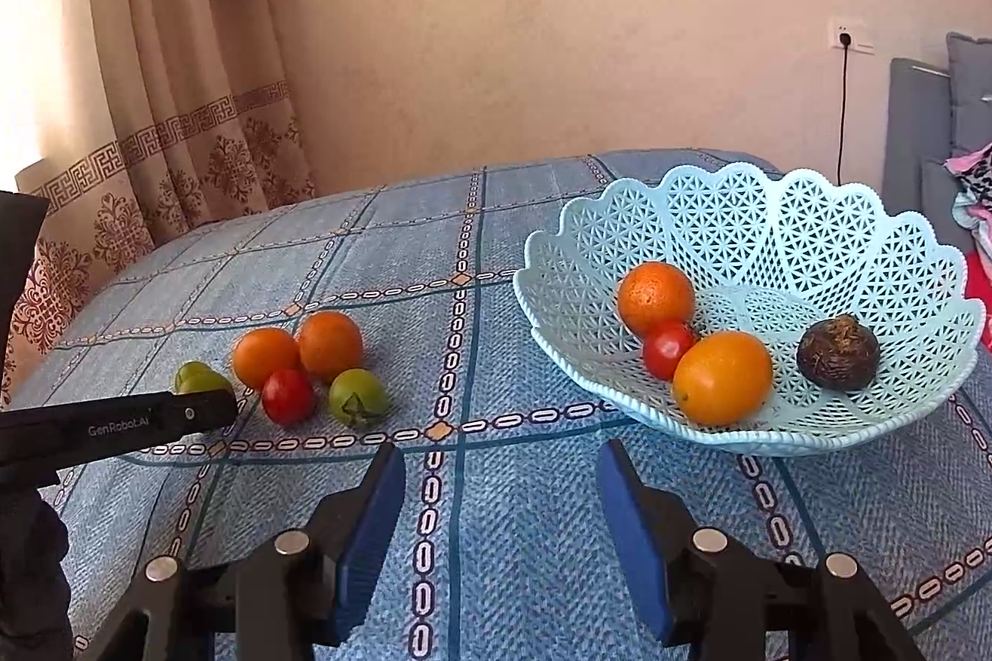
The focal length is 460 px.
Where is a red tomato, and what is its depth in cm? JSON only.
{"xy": [670, 341], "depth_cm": 19.4}
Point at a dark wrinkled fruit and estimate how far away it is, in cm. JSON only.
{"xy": [837, 350], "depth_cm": 15.7}
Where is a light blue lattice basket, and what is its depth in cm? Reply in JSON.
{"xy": [791, 252], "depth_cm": 23.9}
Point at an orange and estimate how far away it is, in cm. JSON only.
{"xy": [724, 377], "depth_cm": 16.1}
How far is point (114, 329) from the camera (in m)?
0.341
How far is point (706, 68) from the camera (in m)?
0.966
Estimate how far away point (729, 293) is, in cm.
24.6
